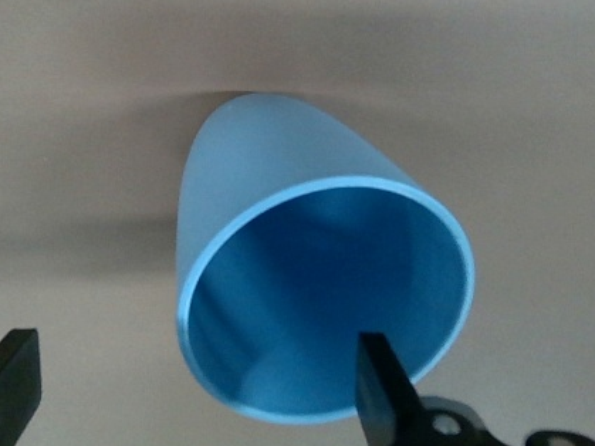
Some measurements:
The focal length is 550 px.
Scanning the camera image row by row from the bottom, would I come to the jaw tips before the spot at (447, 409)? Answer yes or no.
no
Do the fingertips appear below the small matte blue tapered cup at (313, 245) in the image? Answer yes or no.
yes
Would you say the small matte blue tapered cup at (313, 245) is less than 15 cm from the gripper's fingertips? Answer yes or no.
yes
